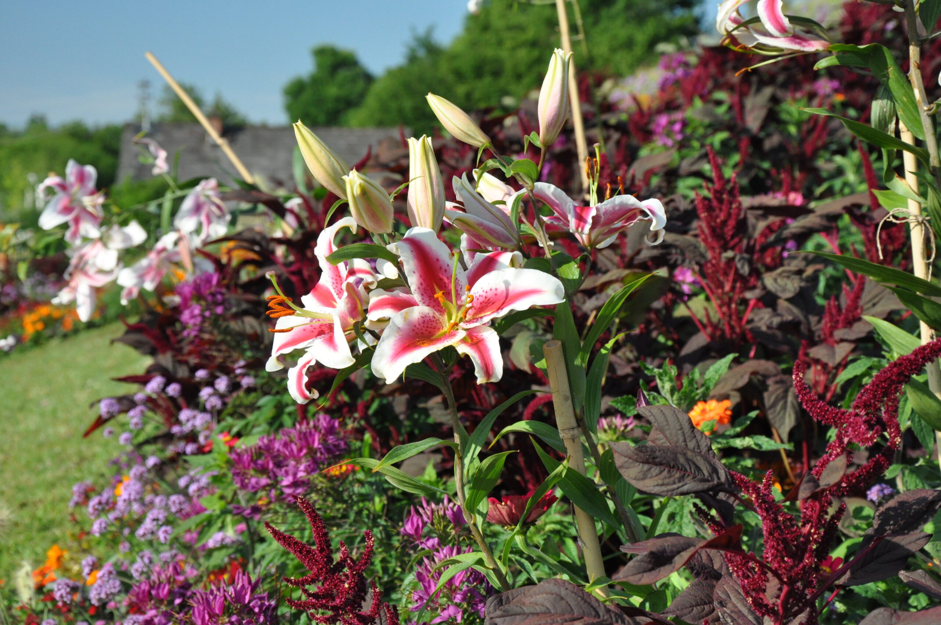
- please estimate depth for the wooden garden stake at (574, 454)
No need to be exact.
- 86 centimetres
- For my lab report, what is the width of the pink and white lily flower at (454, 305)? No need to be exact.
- 17 centimetres
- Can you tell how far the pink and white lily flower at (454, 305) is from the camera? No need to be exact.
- 78 centimetres
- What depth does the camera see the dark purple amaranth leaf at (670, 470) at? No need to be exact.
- 73 centimetres
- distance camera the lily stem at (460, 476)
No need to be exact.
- 87 centimetres
